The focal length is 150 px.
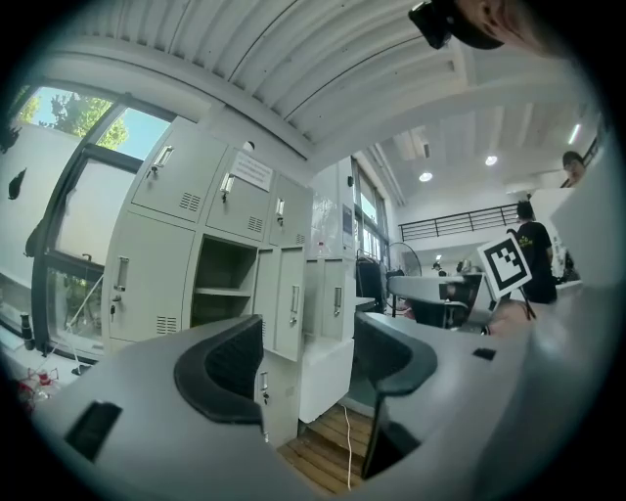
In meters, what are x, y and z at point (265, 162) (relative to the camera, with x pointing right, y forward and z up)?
(-0.253, 0.736, 0.466)

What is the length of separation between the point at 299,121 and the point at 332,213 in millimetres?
1174

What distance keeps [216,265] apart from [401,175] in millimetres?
6348

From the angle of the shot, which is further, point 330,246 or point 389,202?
point 389,202

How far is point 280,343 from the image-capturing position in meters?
0.494

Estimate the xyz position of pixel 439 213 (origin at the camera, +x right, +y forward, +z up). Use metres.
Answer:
(5.223, 4.828, 1.351)

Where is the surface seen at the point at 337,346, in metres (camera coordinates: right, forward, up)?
(0.190, 0.927, -0.713)

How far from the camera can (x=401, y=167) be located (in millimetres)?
4491

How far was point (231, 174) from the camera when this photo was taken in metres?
0.587

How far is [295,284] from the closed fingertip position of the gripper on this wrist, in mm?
424

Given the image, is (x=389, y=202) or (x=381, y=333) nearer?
(x=381, y=333)

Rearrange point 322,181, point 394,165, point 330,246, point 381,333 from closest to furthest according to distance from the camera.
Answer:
point 381,333 < point 330,246 < point 322,181 < point 394,165

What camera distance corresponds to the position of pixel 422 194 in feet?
17.812

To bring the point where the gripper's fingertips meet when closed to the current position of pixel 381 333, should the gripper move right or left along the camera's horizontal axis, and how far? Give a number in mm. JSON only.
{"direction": "right", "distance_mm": 27}

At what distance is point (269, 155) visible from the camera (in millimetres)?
1317

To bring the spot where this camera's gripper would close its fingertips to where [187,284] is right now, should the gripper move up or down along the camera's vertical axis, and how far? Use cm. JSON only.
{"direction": "down", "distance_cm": 7.8}

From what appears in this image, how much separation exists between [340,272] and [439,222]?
6771 mm

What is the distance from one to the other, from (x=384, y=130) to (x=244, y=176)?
1393 mm

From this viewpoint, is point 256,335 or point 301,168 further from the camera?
point 301,168

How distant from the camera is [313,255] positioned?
101.7 cm

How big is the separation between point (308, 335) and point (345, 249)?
1.560 m

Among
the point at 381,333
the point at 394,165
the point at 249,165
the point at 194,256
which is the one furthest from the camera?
the point at 394,165

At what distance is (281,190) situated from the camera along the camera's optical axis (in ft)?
2.619

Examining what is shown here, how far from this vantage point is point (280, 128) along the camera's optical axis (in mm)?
1302

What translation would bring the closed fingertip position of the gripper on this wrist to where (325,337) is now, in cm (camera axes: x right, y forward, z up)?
(6.3, 57.3, -40.7)

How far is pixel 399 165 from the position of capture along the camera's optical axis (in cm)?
444.3

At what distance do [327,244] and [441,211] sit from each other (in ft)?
21.222
